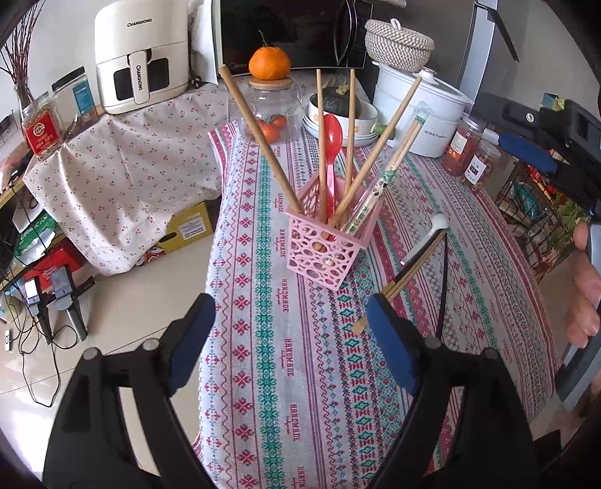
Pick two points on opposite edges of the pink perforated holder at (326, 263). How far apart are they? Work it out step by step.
Real size ≈ 6.9 cm
Opposite edges: (288, 215), (361, 248)
Size in pixels = √((361 − 288)² + (248 − 215)²) = 80 px
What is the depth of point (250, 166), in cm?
38.3
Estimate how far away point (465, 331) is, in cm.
21.7
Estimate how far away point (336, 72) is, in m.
0.561
